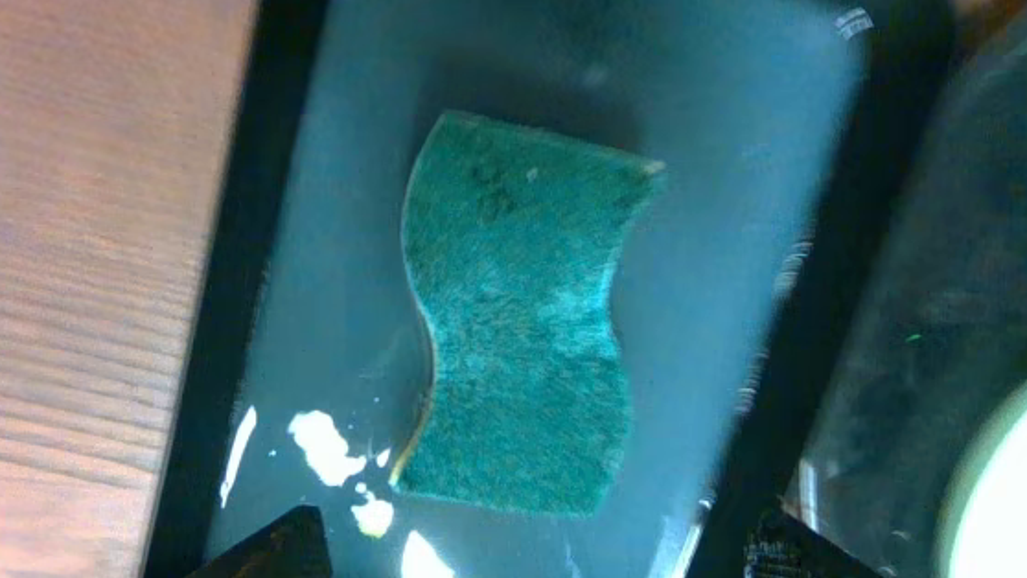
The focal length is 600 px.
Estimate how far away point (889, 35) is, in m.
0.200
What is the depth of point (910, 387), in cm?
23.6
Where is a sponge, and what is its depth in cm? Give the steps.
Position in the image: (521, 310)
Opposite edges: (491, 508), (541, 132)
Size in pixels = √((541 - 491)² + (508 - 132)²) = 379 px
Physical size ≈ 11.8 cm
Depth = focal length × physical size / size in pixels = 600 × 11.8 / 379 = 18.7 cm
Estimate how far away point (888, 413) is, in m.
0.237
